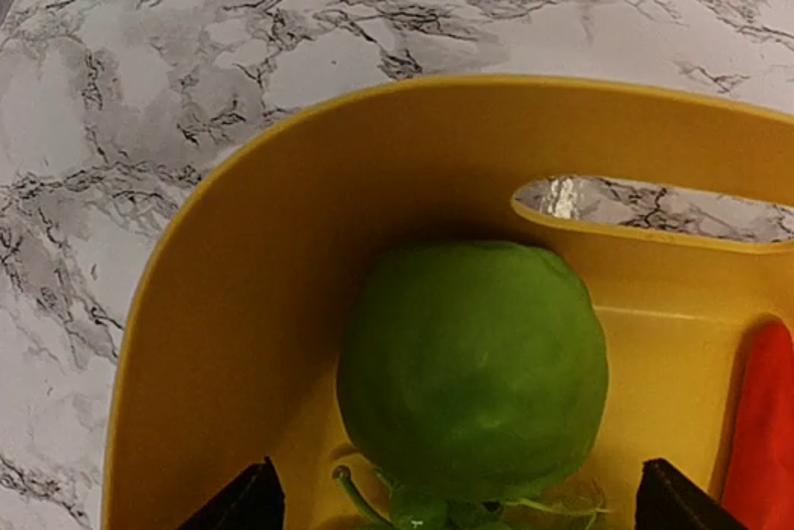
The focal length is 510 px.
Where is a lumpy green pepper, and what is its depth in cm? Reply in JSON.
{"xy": [475, 362], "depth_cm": 10.8}
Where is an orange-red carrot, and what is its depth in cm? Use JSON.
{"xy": [764, 482], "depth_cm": 14.3}
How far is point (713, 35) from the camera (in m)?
0.21
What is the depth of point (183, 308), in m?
0.08
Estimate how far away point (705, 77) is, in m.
0.20
